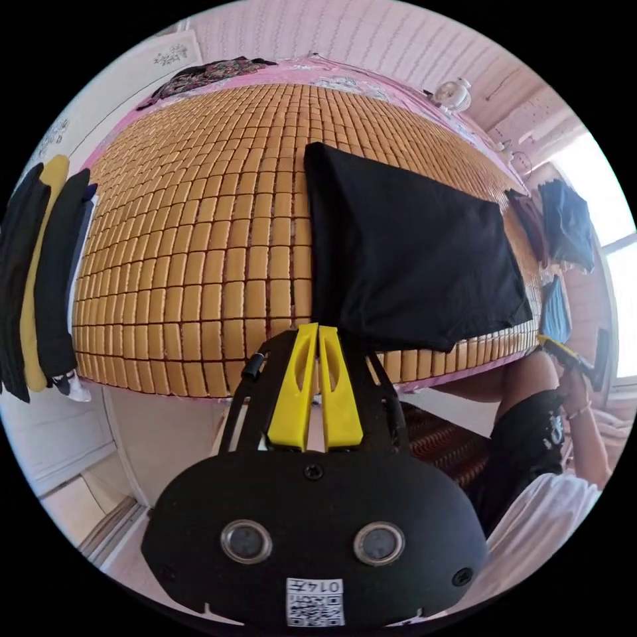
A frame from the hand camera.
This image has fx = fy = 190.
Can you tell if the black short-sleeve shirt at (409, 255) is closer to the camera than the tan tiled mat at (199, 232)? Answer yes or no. No.
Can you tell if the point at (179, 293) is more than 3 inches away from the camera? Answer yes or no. Yes.
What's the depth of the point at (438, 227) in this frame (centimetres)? 23.5 centimetres.
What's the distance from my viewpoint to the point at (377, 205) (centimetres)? 21.7 centimetres.
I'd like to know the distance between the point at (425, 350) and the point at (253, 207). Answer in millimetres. 276 millimetres.
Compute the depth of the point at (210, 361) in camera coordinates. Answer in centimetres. 16.8 centimetres.
